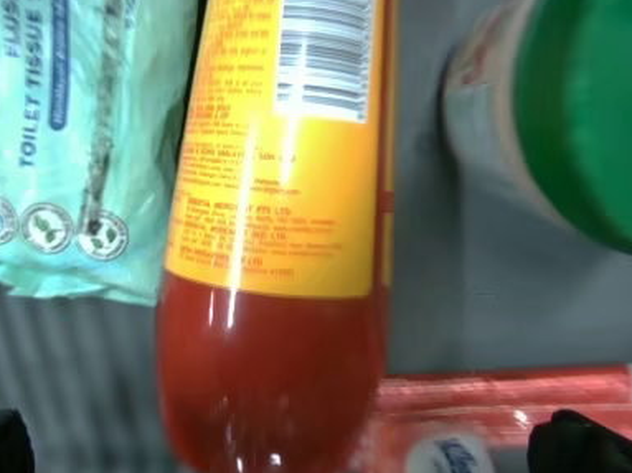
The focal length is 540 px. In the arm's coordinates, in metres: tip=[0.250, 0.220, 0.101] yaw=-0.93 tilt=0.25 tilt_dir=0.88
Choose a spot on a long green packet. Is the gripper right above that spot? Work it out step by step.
Long green packet: at (55, 28)
Where the gripper would land: (292, 384)
Error right in the picture ≈ -0.063 m
Error up in the picture ≈ 0.079 m
Picture right, in the arm's axes = (cos(yaw), sin(yaw)) = (cos(-0.93), sin(-0.93)) = (0.598, -0.802)
Picture up, in the arm's axes = (-sin(yaw), cos(yaw)) = (0.802, 0.598)
Move = error right × picture right + error up × picture up = -0.063 × (0.598, -0.802) + 0.079 × (0.802, 0.598) = (0.026, 0.098) m
Goal = tip + move = (0.250, 0.220) + (0.026, 0.098) = (0.276, 0.318) m
Distance to move = √(0.026² + 0.098²) = 0.101 m
Lined up (within 0.02 m)? 0.101 ≥ 0.02, so no
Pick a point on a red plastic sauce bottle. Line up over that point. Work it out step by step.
Red plastic sauce bottle: at (273, 313)
Where the gripper would land: (292, 384)
Error right in the picture ≈ -0.004 m
Error up in the picture ≈ 0.016 m
Picture right, in the arm's axes = (cos(yaw), sin(yaw)) = (cos(-0.93), sin(-0.93)) = (0.598, -0.802)
Picture up, in the arm's axes = (-sin(yaw), cos(yaw)) = (0.802, 0.598)
Move = error right × picture right + error up × picture up = -0.004 × (0.598, -0.802) + 0.016 × (0.802, 0.598) = (0.010, 0.013) m
Goal = tip + move = (0.250, 0.220) + (0.010, 0.013) = (0.260, 0.233) m
Distance to move = √(0.010² + 0.013²) = 0.016 m
Already lined up (within 0.02 m)? 0.016 < 0.02, so yes
